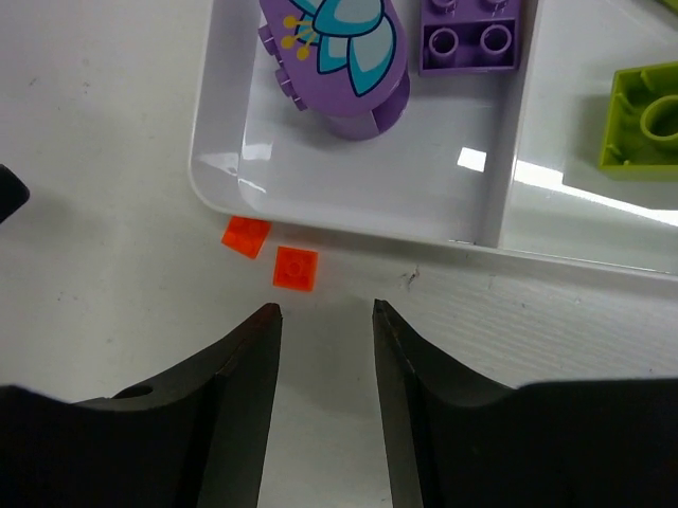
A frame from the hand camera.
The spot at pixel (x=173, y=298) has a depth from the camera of 18.1 cm.
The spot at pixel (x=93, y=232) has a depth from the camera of 18.8 cm.
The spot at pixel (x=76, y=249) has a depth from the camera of 19.0 cm.
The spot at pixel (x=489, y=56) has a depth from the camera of 13.2 cm.
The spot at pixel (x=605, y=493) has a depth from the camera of 2.9 cm.
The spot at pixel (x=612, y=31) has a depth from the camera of 14.5 cm.
